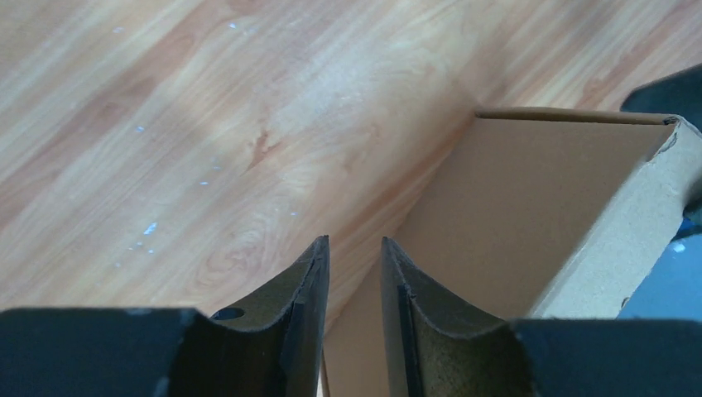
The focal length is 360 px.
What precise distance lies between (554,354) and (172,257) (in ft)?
0.695

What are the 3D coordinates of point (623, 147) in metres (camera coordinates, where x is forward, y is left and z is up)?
(0.129, -0.097, 0.020)

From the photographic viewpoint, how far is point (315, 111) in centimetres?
20.3

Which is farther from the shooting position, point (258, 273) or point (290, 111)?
point (258, 273)

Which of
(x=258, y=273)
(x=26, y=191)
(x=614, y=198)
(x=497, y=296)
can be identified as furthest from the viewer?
(x=258, y=273)

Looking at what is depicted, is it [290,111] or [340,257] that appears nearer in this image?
[290,111]

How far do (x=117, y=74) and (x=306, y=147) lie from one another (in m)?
0.097

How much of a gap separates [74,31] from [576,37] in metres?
0.295

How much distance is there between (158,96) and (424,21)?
0.492 feet

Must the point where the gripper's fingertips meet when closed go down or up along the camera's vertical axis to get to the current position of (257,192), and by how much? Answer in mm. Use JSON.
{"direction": "up", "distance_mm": 23}

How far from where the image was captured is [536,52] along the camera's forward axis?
23.9cm

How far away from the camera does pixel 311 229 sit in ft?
0.745

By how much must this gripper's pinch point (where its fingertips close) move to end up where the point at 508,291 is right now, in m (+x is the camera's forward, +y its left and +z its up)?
(-0.006, -0.062, -0.019)

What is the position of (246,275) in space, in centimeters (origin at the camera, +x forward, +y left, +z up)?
(22.2, 6.9, -4.6)

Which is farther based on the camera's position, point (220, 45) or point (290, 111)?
point (290, 111)

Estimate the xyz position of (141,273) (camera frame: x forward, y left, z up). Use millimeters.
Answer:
(200, 121, -40)

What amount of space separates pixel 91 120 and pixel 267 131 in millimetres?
82

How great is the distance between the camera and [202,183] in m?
0.195

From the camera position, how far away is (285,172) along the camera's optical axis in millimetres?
209

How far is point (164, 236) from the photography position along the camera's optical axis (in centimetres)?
19.8

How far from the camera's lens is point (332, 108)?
0.675ft

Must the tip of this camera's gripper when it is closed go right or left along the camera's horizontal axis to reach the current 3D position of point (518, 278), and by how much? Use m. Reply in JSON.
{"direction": "right", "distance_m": 0.066}

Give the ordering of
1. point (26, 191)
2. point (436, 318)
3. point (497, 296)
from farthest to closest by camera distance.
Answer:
point (26, 191)
point (497, 296)
point (436, 318)

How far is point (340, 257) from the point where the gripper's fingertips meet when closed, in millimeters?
95

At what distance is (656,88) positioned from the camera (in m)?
0.174

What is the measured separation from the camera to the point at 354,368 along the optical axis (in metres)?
0.214

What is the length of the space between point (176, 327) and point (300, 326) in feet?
0.143
